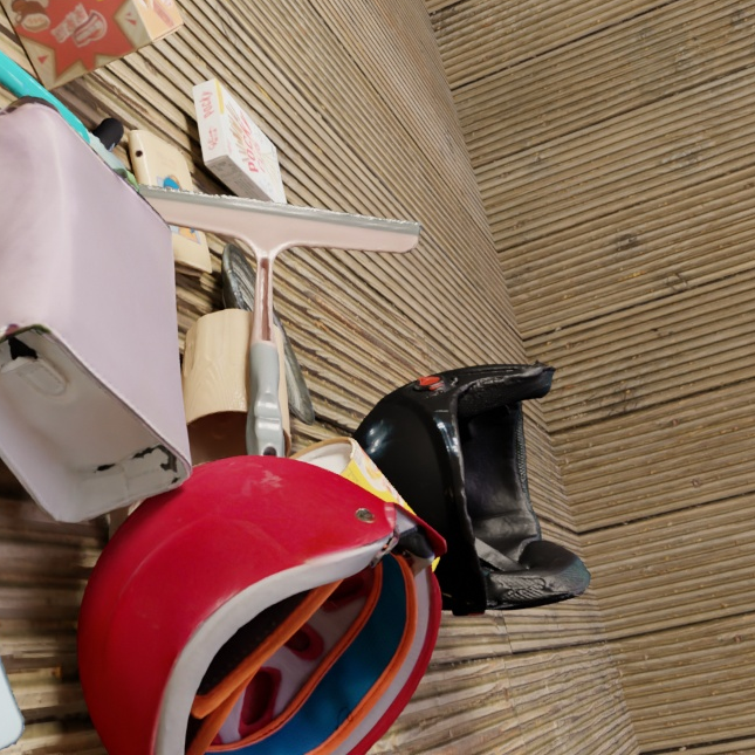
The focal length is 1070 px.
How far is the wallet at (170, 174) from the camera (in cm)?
89.2
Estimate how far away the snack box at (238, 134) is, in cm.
105.0
